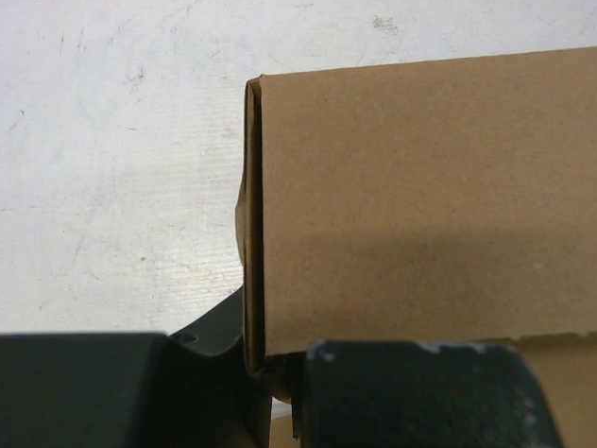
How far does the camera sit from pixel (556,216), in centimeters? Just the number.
7.4
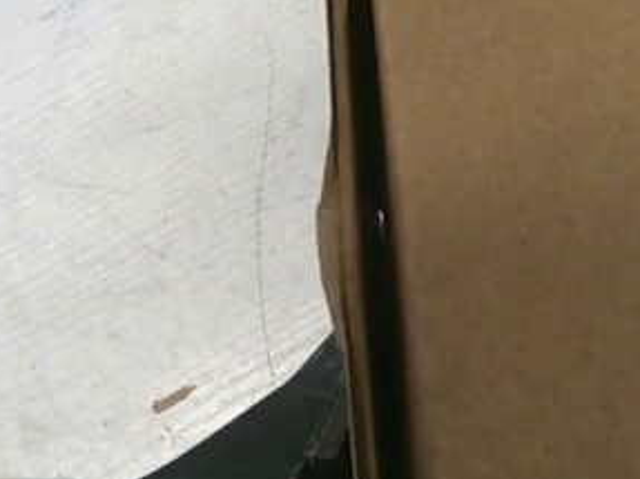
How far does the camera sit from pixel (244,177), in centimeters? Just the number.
25.9
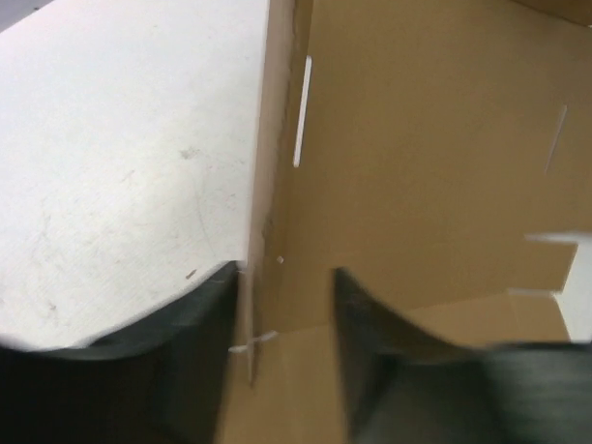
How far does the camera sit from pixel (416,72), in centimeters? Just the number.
27.2
